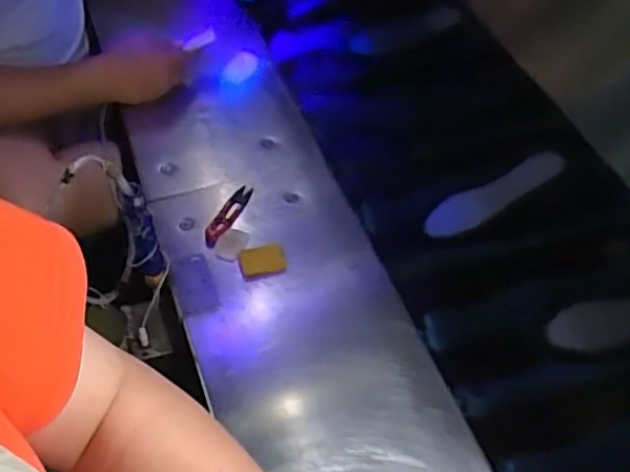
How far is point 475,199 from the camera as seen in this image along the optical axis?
36.36 inches

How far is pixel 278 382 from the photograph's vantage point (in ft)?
2.285

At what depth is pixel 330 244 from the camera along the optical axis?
85.5 centimetres

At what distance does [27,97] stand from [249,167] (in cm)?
35.3

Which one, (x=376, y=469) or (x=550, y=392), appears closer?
(x=376, y=469)

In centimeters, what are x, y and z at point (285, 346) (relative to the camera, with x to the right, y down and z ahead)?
(-3.3, 12.3, 73.1)

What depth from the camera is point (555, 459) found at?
70.2cm

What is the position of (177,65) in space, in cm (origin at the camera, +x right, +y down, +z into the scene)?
(-20.0, -23.4, 99.2)

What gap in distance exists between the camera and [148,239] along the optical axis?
734mm

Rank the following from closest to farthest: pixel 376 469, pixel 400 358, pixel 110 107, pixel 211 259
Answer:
pixel 376 469
pixel 400 358
pixel 211 259
pixel 110 107

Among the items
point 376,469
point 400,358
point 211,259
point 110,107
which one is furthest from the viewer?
point 110,107

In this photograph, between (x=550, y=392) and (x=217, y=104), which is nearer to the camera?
(x=550, y=392)

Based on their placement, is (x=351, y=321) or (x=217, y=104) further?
(x=217, y=104)

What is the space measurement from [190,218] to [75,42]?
452 millimetres

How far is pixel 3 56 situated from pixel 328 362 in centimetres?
65.2

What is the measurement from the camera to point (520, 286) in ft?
2.810

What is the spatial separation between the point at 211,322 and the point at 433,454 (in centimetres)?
27.3

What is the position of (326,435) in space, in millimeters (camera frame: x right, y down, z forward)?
(11, 200, 653)

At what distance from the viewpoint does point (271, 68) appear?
3.540 ft

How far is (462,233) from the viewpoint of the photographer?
36.14 inches

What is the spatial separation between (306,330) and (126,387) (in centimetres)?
44.7

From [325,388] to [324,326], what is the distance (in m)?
0.081

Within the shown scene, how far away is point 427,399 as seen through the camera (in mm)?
695
